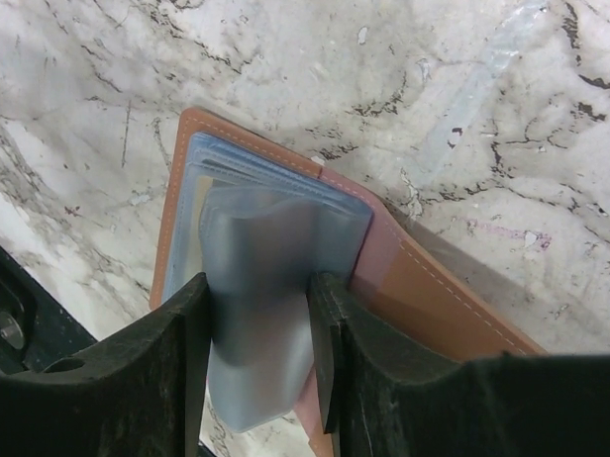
What depth does the camera see the card holder seen at <435, 286> at? I need it in millimeters. Just the number.
=> 118
Find the depth of pixel <433, 88>. I need it in millimeters. Just the number.
=> 123
Depth check: which is nearer the camera, pixel <321, 153> or pixel <318, 304>?
=> pixel <318, 304>
Does the camera see pixel <195, 301> from a shorter distance than pixel <346, 107>?
=> Yes
Based on this photo, what's the distance between pixel <433, 88> and the card holder seen at <435, 286>? I need it in millimeters. Just the number.
=> 56
What's the distance to pixel <177, 69> from the camera position? I need it in millimeters. Just the number.
=> 164
For the log: distance between pixel <318, 304> and pixel <195, 301>? I need it in millimeters. Just the number.
=> 34
How far away does pixel <362, 28> sit from the point where this was shot? I need it in millimeters. Just the number.
=> 127
